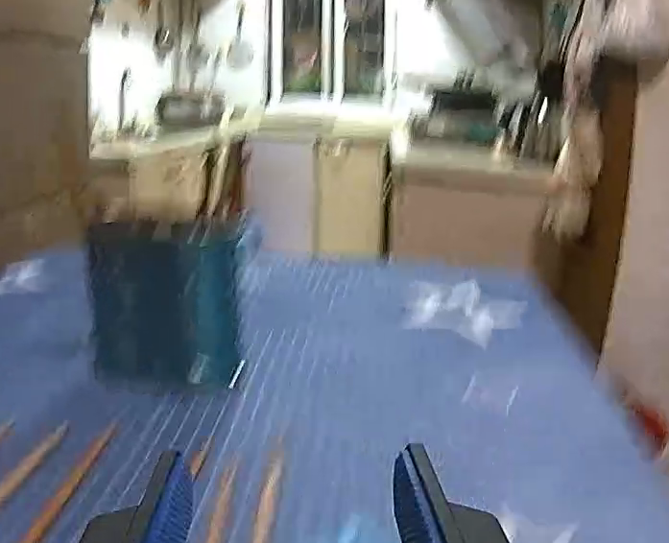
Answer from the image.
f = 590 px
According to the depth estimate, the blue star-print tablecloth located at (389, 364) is 542mm from the camera.
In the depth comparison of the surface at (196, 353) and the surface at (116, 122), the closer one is the surface at (196, 353).
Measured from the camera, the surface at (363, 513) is 336mm away.
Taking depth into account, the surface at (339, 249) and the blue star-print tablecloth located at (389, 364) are 2737mm apart.
